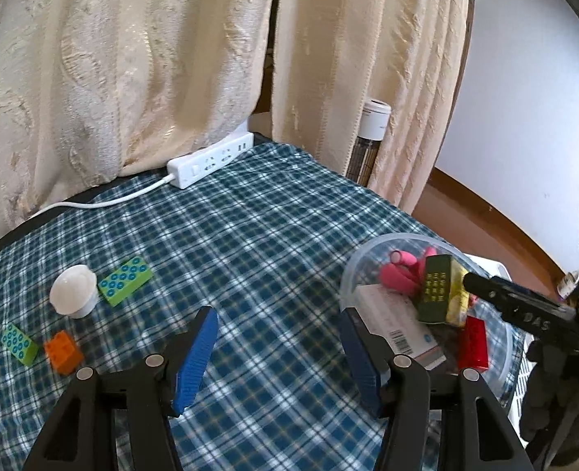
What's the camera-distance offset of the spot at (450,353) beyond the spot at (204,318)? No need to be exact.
105mm
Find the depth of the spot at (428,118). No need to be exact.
1092mm
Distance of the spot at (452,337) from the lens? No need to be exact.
223mm
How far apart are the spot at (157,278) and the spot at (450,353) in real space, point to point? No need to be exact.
330mm
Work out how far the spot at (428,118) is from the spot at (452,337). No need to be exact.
1270mm
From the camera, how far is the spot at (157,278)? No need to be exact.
243mm
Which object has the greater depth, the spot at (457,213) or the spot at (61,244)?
the spot at (457,213)
